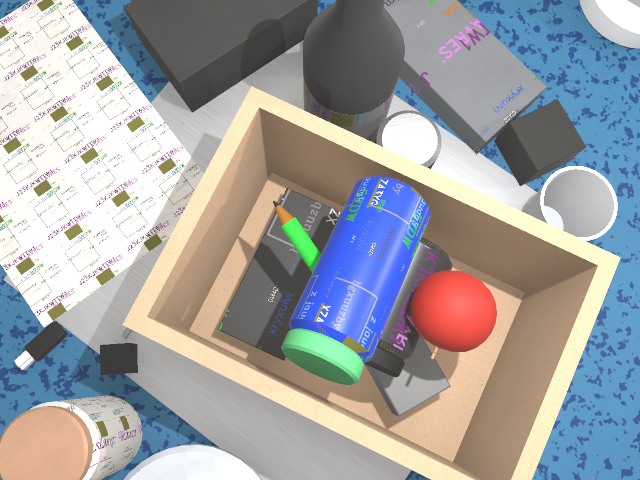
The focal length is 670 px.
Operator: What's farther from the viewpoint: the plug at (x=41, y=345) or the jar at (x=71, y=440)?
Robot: the plug
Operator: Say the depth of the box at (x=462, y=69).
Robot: 25.6 in
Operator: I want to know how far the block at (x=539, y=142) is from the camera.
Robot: 24.5 in
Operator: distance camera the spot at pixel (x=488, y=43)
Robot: 25.9 in
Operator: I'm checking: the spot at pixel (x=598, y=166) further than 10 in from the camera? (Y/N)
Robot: Y
